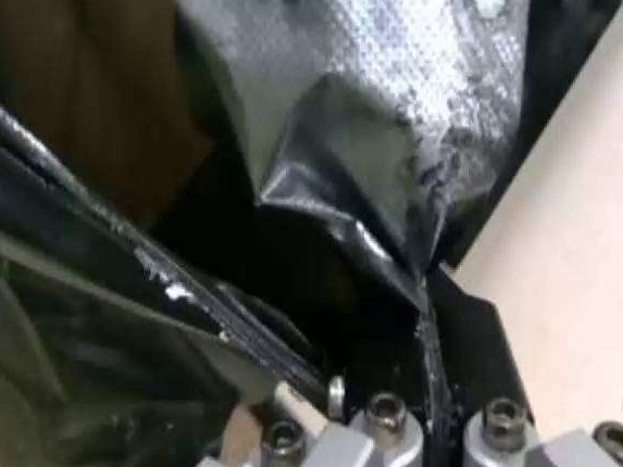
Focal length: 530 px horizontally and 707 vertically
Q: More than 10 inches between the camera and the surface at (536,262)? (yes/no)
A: Yes
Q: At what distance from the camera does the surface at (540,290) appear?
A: About 45.2 centimetres
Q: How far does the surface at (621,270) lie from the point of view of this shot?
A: About 40.0 centimetres
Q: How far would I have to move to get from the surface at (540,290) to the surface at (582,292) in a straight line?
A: About 3.6 centimetres
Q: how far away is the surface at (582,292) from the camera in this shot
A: About 42.8 centimetres
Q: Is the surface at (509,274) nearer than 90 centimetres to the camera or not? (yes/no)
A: Yes
